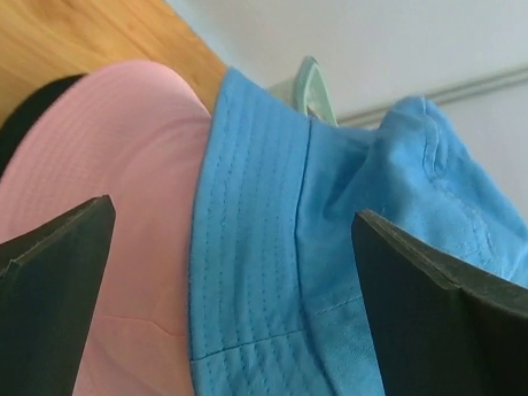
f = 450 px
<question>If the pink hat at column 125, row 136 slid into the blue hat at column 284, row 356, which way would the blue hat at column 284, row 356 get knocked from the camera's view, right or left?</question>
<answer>right</answer>
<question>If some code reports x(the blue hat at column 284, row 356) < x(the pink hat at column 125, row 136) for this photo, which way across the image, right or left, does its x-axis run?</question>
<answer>left</answer>
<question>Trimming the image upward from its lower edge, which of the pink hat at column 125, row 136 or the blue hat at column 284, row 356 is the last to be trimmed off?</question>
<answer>the pink hat</answer>
